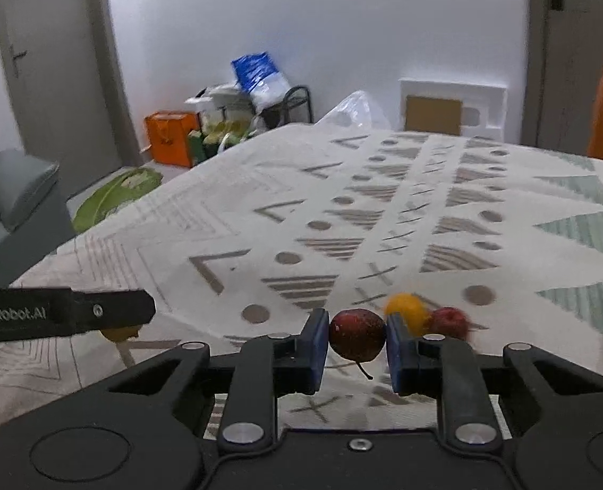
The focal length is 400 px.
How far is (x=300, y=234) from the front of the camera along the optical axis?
30.0 cm

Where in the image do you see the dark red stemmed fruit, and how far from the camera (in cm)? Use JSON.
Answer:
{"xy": [357, 334], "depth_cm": 12.4}

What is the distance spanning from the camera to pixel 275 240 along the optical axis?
0.298m

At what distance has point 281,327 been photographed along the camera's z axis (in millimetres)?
235

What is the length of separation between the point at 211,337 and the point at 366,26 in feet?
5.531

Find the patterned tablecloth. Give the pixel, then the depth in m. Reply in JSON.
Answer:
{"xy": [402, 214], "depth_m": 0.309}

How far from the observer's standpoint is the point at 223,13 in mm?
1880

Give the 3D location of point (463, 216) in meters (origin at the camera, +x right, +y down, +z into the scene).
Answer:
(0.125, -0.022, 0.291)

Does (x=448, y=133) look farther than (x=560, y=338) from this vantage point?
Yes

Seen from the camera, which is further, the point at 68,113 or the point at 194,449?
the point at 68,113

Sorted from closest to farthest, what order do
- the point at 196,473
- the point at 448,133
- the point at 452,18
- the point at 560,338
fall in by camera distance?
the point at 196,473 → the point at 560,338 → the point at 452,18 → the point at 448,133

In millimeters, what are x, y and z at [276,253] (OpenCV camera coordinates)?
(-18, 6, 282)

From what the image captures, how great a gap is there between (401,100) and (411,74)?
5.01 inches

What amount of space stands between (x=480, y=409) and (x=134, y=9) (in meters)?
2.922

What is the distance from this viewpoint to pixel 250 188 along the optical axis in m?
0.390

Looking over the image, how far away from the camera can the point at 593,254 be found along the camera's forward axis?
0.225 m

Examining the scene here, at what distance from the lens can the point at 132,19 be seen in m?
2.214

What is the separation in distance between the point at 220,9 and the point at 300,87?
2.321 feet

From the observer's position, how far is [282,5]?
5.534ft
